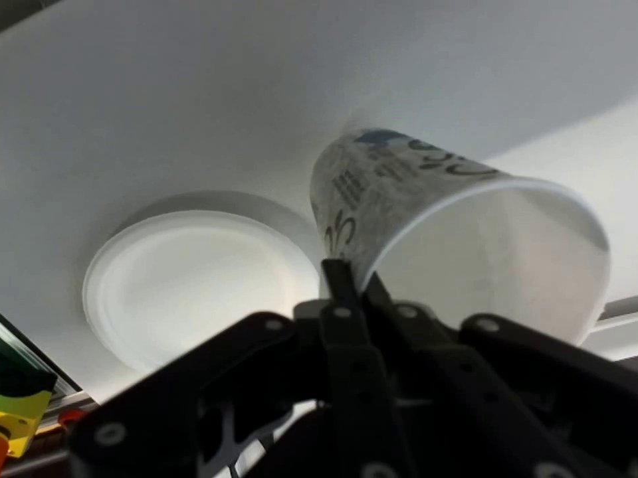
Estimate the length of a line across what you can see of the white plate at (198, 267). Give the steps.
Actual size ≈ 14.2 cm
Edges: (88, 319), (289, 240)
Size in the image = √((289 - 88)² + (319 - 240)²) = 216 px
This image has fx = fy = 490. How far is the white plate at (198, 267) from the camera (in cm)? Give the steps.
Depth = focal length × actual size / size in the image = 490 × 14.2 / 216 = 32.2 cm
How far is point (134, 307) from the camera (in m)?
0.324
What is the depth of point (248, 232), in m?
0.287
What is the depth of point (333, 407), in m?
0.085
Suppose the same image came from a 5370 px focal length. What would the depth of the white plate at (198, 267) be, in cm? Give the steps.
Depth = focal length × actual size / size in the image = 5370 × 14.2 / 216 = 353.0 cm
